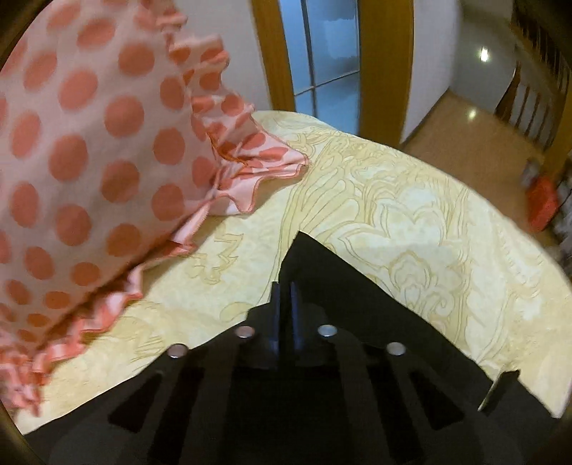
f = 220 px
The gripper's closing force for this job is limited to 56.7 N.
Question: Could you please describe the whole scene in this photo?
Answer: A cream patterned cover is spread out like bedding, with a ruffled polka-dot pillow resting at the upper left. The dark fingers of a gripper reach in from the bottom of the view. Behind the bedding, a wooden frame and a blurry area with a brown floor can be seen.

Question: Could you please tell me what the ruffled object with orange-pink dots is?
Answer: A polka-dot pillow

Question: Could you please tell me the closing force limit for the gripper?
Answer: The gripper's closing force is limited to 56.7 N.

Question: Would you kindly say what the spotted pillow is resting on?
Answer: The cream patterned cover

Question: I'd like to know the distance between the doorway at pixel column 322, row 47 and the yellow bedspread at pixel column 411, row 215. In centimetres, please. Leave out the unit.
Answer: 107.5

